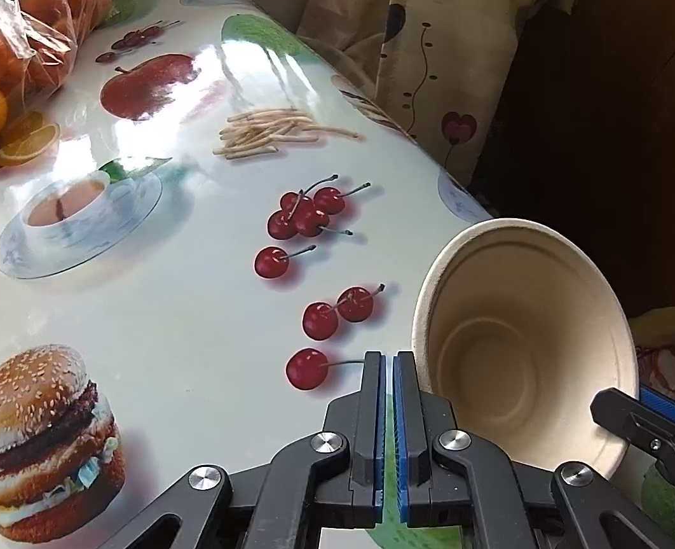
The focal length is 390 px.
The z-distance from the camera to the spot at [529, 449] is 15.9 cm.
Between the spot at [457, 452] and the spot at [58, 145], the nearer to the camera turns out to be the spot at [457, 452].
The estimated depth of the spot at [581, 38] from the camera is 56.7 cm.
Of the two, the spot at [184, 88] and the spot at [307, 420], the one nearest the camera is the spot at [307, 420].
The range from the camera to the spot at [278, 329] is 18.1 cm.
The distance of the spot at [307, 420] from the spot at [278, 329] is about 4.4 cm.
